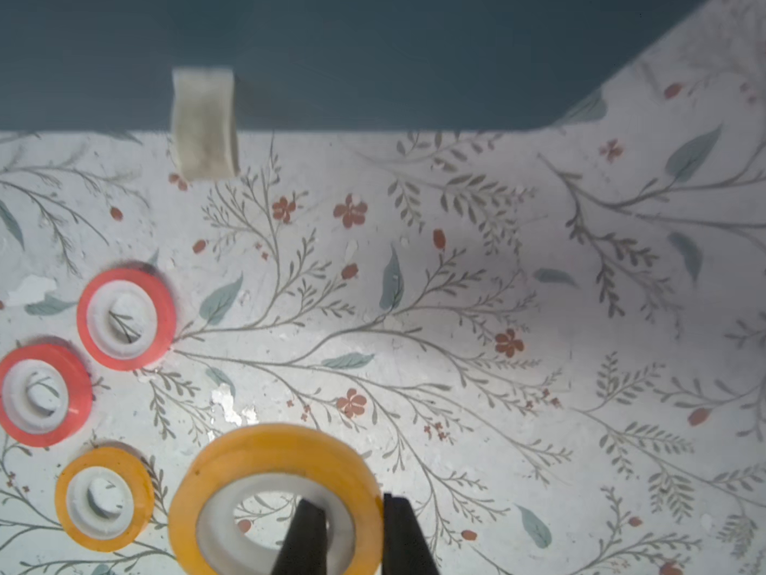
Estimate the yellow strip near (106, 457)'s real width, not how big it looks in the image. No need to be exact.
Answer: Approx. 6 cm
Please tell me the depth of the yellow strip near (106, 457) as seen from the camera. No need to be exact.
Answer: Approx. 21 cm
